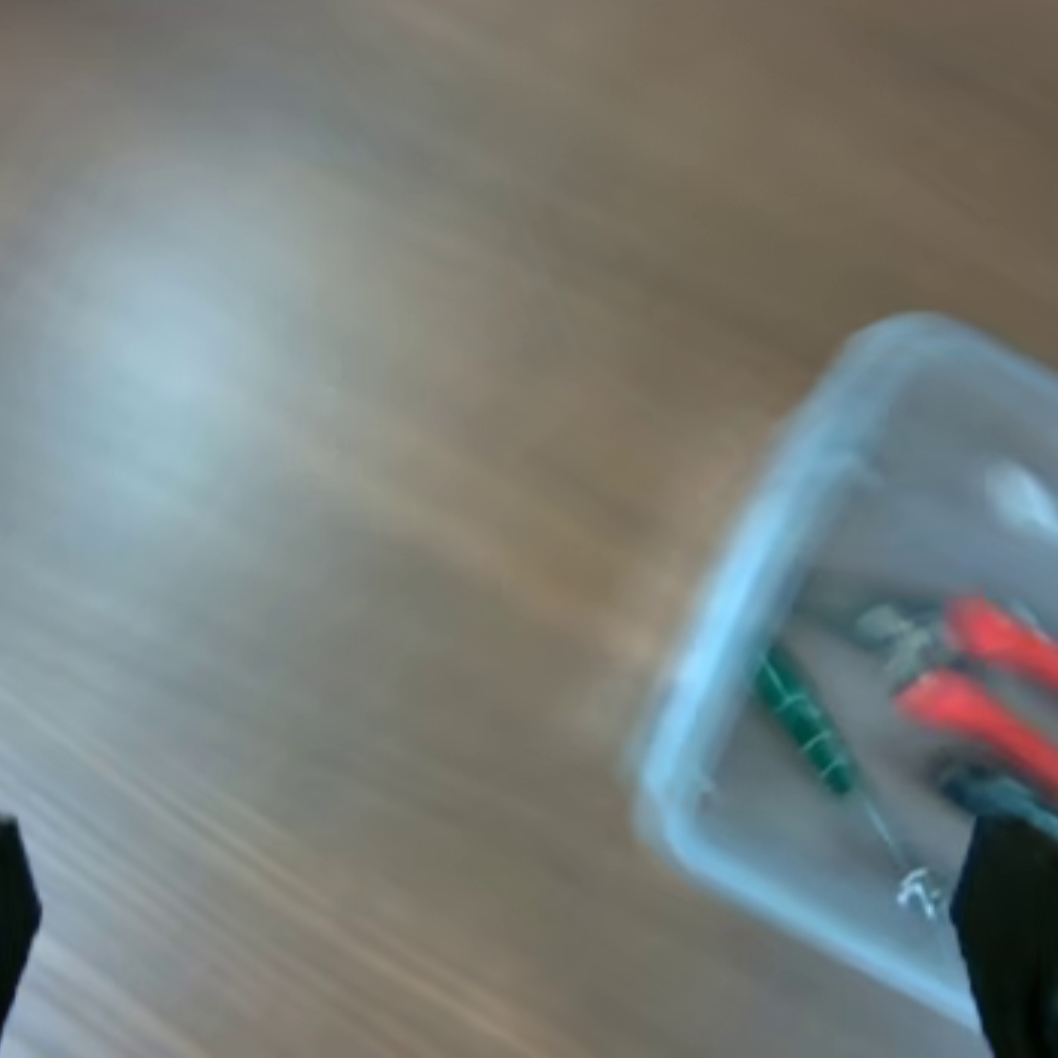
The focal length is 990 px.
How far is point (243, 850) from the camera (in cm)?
36.3
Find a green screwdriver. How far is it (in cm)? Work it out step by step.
Pixel: (781, 681)
Opposite edges: (763, 658), (937, 912)
Apparent size = sqrt((937 - 763)^2 + (912 - 658)^2) = 308 px
Real size: about 12.0 cm
Depth = focal length * real size / apparent size = 990 * 12.0 / 308 = 38.6 cm
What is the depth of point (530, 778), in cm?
37.4
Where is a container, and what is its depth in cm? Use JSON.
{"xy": [962, 479], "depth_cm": 39.8}
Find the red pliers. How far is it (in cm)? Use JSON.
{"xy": [941, 639], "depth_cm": 39.1}
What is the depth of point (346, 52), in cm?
39.8
